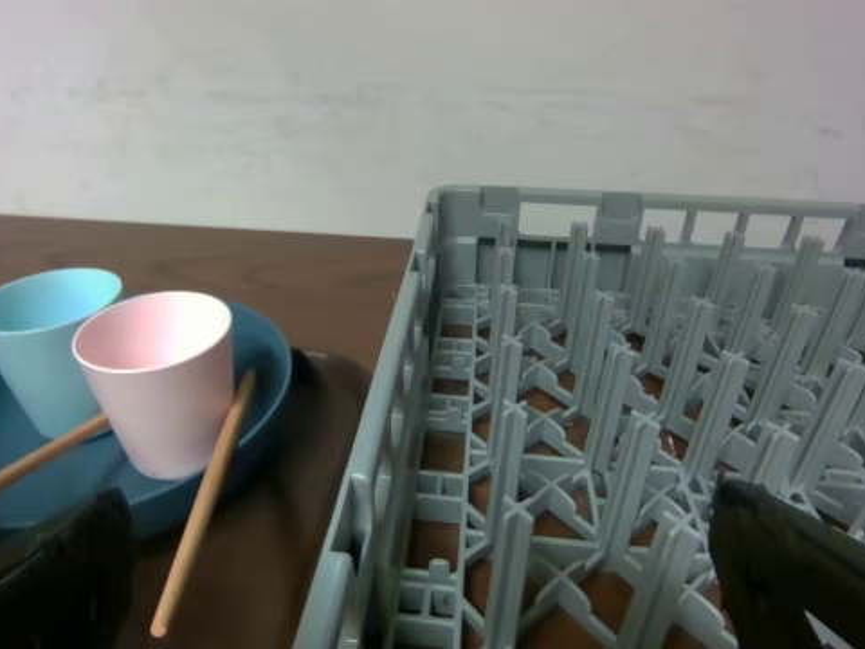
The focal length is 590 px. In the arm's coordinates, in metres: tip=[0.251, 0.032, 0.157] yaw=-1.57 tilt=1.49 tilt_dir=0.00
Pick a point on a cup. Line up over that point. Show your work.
Cup: pixel (155, 343)
Where the gripper would land: below the image
Error right in the image ≈ -0.145 m
Error up in the image ≈ 0.214 m
Image right, in the arm's axes = (cos(yaw), sin(yaw)) = (cos(-1.57), sin(-1.57)) = (0.001, -1.000)
Image up, in the arm's axes = (-sin(yaw), cos(yaw)) = (1.000, 0.001)
Move = error right × image right + error up × image up = -0.145 × (0.001, -1.000) + 0.214 × (1.000, 0.001) = (0.214, 0.145) m
Target = tip + move = (0.251, 0.032) + (0.214, 0.145) = (0.465, 0.177) m
Distance to move = √(0.214² + 0.145²) = 0.258 m
Lined up before the move (within 0.02 m)? 0.258 ≥ 0.02, so no
